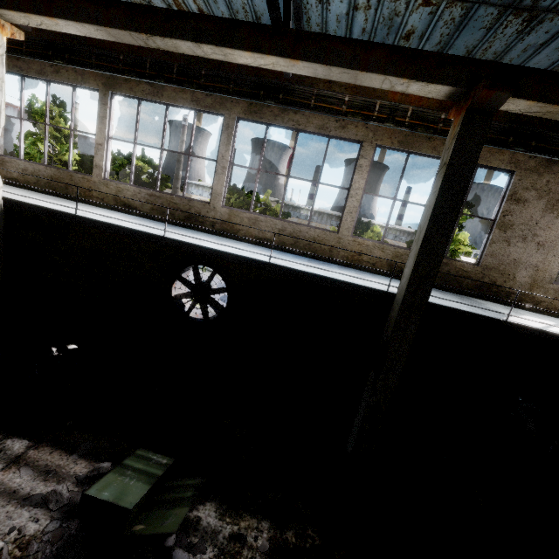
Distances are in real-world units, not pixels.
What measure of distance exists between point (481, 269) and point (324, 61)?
6.87 metres

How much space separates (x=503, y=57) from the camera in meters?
6.18

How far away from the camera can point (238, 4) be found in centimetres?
646

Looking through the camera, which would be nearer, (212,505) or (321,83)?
(212,505)

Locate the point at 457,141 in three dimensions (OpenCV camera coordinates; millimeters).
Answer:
(3083, -2401, 4848)

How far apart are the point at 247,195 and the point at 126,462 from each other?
2401 centimetres

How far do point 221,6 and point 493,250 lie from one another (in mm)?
9405

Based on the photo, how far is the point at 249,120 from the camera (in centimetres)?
822

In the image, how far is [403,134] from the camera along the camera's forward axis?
25.1 ft

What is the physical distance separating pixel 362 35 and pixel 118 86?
23.4 feet

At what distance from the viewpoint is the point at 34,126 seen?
27.4m

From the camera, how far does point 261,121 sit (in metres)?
8.18

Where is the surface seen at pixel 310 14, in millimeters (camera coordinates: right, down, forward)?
(692, -5920, 6242)

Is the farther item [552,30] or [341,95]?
[341,95]

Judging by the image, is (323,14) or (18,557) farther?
(323,14)

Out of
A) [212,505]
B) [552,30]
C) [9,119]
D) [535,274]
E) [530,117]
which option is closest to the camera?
[212,505]

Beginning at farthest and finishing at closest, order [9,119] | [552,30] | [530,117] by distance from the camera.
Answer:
[9,119] > [530,117] > [552,30]

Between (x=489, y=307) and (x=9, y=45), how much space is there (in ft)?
52.1

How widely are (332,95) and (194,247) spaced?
5599 mm

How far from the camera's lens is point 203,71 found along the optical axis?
800 cm

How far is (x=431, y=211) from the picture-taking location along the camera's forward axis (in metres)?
5.11

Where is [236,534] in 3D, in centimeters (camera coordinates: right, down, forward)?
(-70, 416, 455)

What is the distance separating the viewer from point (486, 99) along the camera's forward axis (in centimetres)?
449
